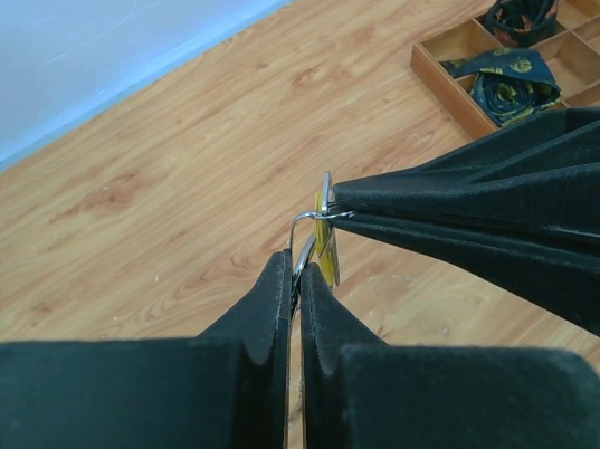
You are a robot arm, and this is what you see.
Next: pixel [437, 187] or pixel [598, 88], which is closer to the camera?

Pixel [437, 187].

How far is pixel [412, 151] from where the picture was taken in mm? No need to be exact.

Roughly 553 millimeters.

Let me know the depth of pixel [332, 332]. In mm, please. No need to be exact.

Roughly 86 millimeters.

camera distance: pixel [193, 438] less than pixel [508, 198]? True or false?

True.

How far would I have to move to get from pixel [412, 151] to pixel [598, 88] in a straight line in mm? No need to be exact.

Roughly 230 millimeters.

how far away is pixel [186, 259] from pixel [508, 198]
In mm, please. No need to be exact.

Roughly 470 millimeters.

